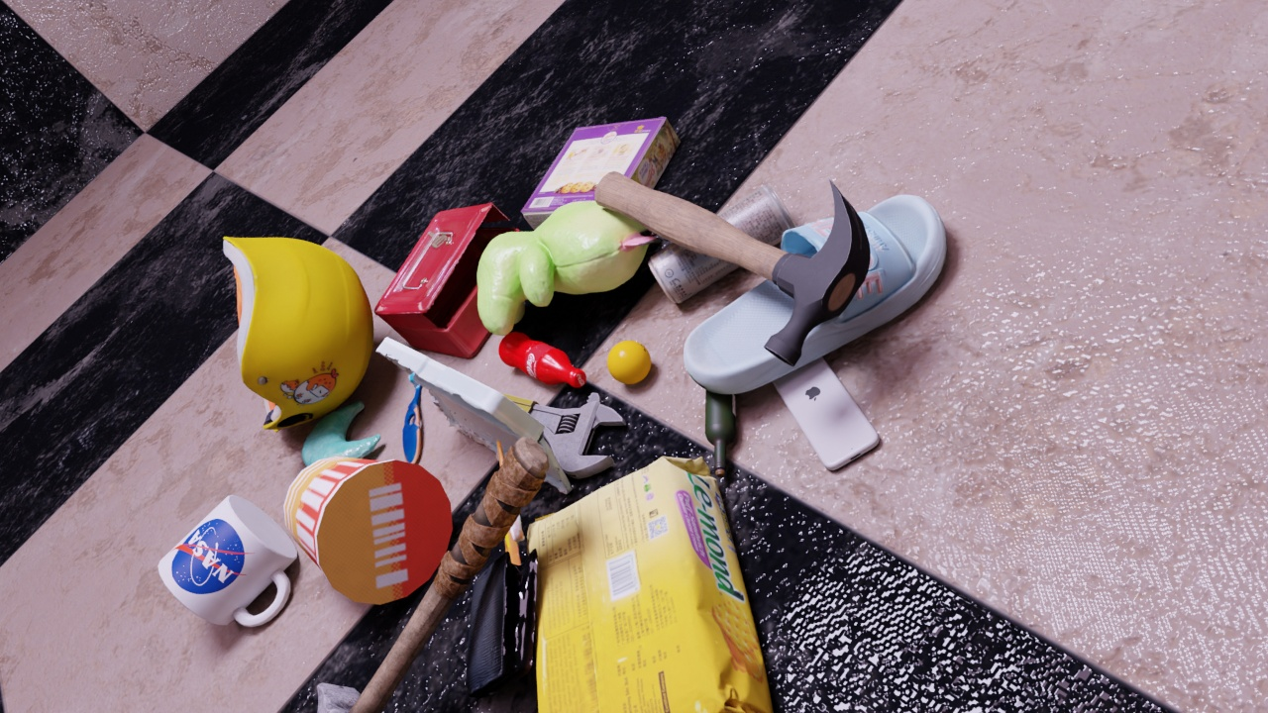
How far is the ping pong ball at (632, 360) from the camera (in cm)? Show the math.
Opposite edges: (629, 340), (629, 385)
True size across the line of sight ≈ 4.1 cm
Size in the image = 385 - 340 = 45 px
Focal length ≈ 910 px
Distance from the camera = focal length · true size / size in the image = 910 · 4.1 / 45 = 82.9 cm
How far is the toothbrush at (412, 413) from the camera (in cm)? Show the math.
Opposite edges: (413, 373), (412, 463)
True size across the line of sight ≈ 9.6 cm
Size in the image = √((413 - 412)² + (463 - 373)²) = 90 px
Distance from the camera = focal length · true size / size in the image = 910 · 9.6 / 90 = 97.1 cm
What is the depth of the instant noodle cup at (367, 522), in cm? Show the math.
Opposite edges: (286, 528), (452, 528)
True size across the line of sight ≈ 15.1 cm
Size in the image = 452 - 286 = 166 px
Distance from the camera = focal length · true size / size in the image = 910 · 15.1 / 166 = 82.8 cm
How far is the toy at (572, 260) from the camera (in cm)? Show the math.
Opposite edges: (477, 294), (642, 225)
True size across the line of sight ≈ 18.1 cm
Size in the image = √((642 - 477)² + (294 - 225)²) = 179 px
Distance from the camera = focal length · true size / size in the image = 910 · 18.1 / 179 = 92.0 cm
